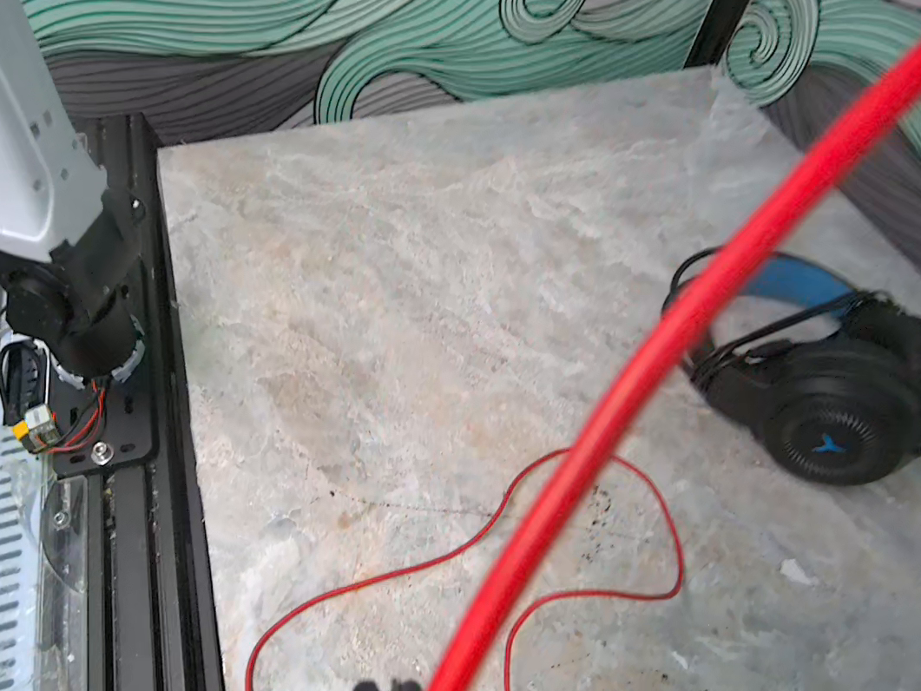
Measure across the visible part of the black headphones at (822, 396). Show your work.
Actual span ≈ 15.1 cm
Edges: (776, 460), (892, 301)
Span in pixels = √((892 − 776)² + (460 − 301)²) = 197 px
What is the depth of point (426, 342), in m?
0.51
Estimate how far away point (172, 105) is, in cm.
66.5
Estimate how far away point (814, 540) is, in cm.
43.2
